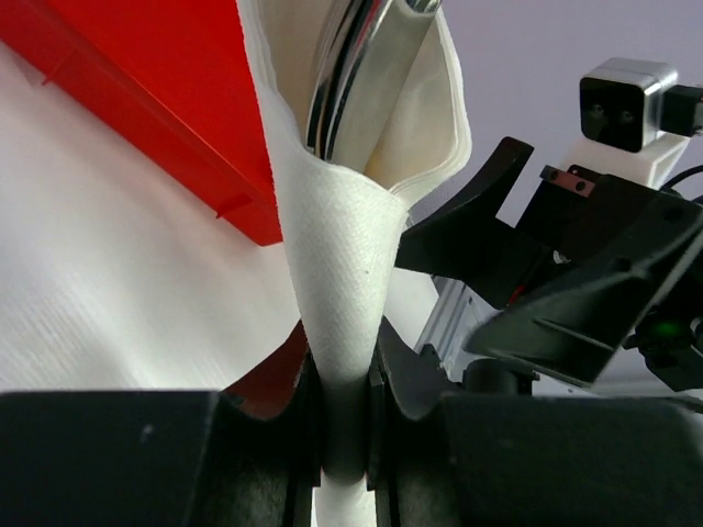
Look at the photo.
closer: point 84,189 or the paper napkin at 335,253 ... the paper napkin at 335,253
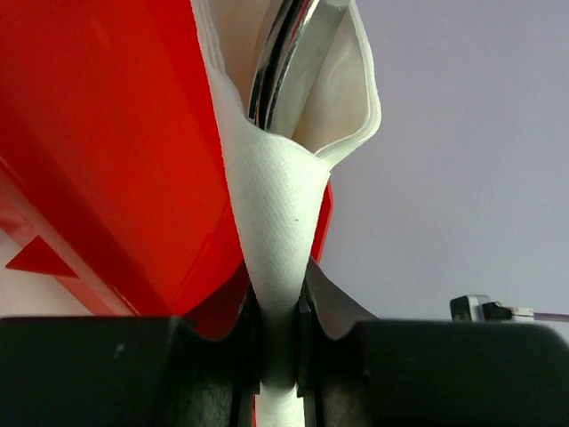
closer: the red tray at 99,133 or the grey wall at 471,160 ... the red tray
